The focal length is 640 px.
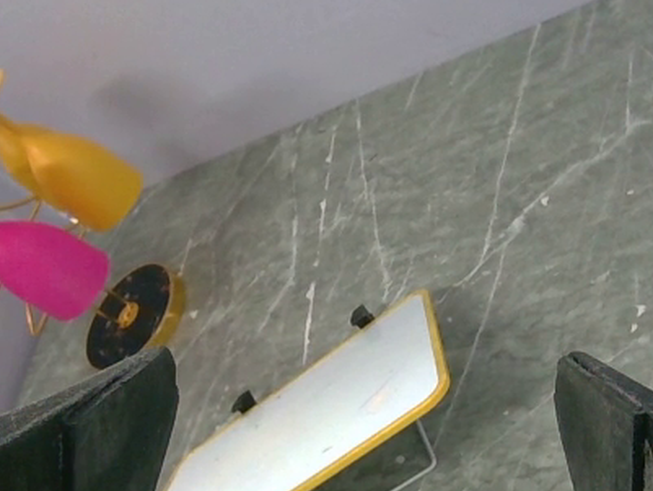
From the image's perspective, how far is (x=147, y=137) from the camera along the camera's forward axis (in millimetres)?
952

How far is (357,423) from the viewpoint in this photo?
0.42 m

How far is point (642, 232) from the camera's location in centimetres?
50.2

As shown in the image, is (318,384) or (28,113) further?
(28,113)

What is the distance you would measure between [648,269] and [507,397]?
0.494ft

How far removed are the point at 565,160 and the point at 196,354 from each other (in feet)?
1.49

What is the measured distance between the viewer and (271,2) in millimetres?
744

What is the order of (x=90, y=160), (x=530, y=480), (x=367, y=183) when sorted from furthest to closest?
(x=367, y=183) > (x=90, y=160) > (x=530, y=480)

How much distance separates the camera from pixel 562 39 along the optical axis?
0.68 meters

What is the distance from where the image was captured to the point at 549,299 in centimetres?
52.0

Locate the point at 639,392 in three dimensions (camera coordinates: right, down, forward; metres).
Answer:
(0.056, 0.026, 0.109)

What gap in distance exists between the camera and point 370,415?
41.6 cm

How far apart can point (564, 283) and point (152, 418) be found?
45.1 cm

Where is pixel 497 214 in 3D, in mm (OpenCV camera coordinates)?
(163, -29, 601)

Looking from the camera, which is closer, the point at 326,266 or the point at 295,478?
the point at 295,478

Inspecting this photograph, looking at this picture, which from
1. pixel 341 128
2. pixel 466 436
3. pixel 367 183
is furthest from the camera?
pixel 341 128

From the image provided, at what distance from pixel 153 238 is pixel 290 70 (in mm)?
312

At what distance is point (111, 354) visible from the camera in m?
0.81

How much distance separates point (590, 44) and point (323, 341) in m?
0.41

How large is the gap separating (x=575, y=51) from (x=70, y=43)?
23.54 inches

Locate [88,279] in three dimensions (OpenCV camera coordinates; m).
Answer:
(-0.232, 0.035, 0.652)

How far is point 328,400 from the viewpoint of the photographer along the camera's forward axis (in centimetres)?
49.3

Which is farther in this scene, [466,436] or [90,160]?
[90,160]
